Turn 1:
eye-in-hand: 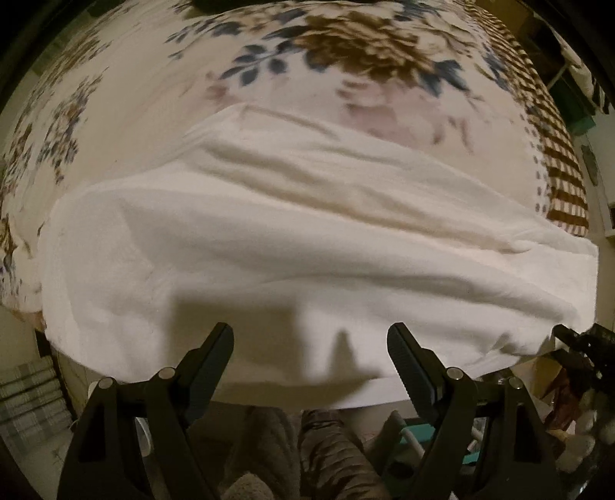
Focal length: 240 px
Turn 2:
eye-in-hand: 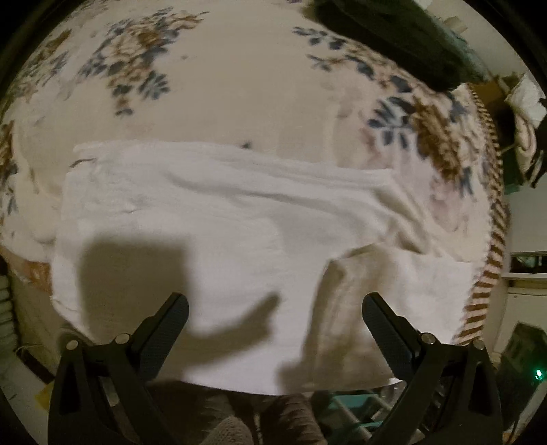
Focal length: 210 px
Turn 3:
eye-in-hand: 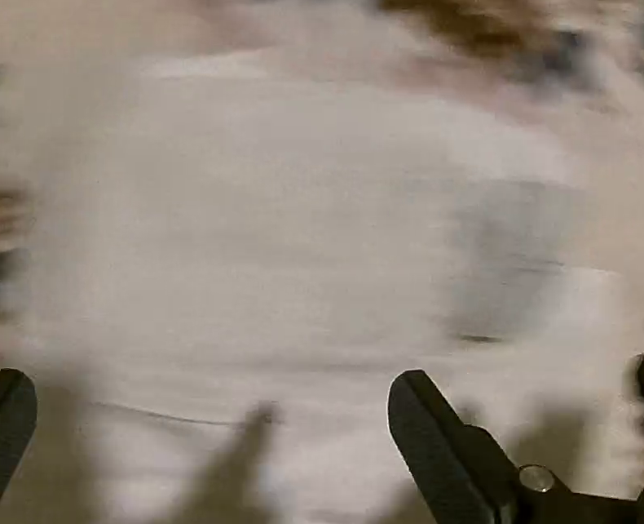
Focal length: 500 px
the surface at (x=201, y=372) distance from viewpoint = 21.6 cm.
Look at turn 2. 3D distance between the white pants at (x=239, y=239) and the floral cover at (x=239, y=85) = 14.2 cm.
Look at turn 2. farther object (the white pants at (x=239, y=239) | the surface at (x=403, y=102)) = The surface at (x=403, y=102).
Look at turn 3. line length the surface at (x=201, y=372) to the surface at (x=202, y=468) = 4.6 cm.
